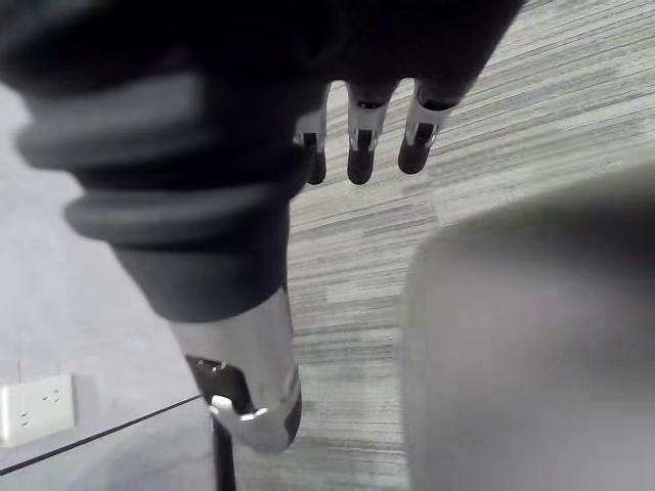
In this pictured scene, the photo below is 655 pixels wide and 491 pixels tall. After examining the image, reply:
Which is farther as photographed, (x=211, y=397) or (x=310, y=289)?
(x=310, y=289)

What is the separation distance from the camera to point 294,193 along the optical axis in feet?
0.213

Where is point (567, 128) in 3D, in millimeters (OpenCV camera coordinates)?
(433, -224, 533)

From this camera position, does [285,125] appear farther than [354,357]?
No

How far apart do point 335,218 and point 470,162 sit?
303mm

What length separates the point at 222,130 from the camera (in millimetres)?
45

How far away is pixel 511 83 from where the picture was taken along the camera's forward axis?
586 mm

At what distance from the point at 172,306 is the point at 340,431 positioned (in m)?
0.706

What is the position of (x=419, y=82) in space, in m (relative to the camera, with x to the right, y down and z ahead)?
(0.027, -0.048, 0.085)

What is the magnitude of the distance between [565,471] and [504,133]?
1.799ft

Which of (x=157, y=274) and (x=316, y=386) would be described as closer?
(x=157, y=274)

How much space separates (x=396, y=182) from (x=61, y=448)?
73.7 cm

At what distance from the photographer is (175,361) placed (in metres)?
0.632

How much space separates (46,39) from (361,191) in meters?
0.698

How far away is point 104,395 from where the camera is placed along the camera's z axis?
50.6cm

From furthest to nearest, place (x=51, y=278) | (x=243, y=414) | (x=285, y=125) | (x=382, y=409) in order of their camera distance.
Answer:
1. (x=382, y=409)
2. (x=51, y=278)
3. (x=243, y=414)
4. (x=285, y=125)

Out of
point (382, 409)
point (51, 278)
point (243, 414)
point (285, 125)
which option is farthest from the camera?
point (382, 409)

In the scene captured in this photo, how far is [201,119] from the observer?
0.042 metres

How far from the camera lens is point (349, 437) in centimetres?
64.9

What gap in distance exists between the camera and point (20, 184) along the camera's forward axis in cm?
47.2

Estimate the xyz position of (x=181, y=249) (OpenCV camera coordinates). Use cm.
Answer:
(-2.4, -0.1, 5.3)

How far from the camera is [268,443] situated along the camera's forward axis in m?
0.093

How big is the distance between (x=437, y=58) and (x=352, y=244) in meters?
0.644
